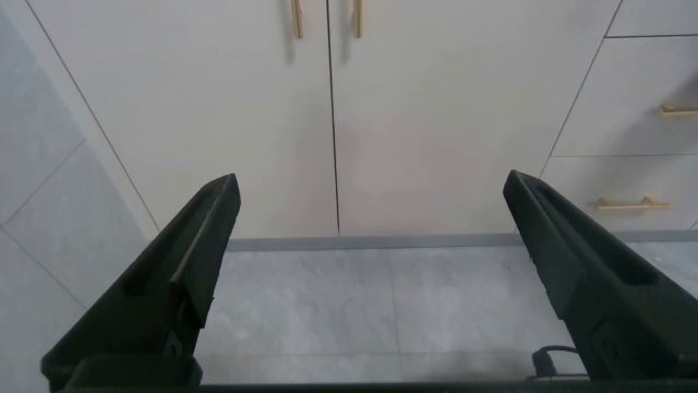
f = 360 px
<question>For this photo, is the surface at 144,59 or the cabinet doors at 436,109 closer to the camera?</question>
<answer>The surface at 144,59</answer>
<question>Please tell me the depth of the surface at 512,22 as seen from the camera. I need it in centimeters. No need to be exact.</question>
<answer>52 cm</answer>
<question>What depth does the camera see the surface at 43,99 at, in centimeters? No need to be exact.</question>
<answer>54 cm</answer>
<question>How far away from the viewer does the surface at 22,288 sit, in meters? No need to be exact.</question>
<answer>0.50 m</answer>
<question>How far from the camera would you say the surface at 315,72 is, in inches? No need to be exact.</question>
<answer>22 in</answer>
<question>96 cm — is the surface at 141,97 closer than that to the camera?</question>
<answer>Yes</answer>
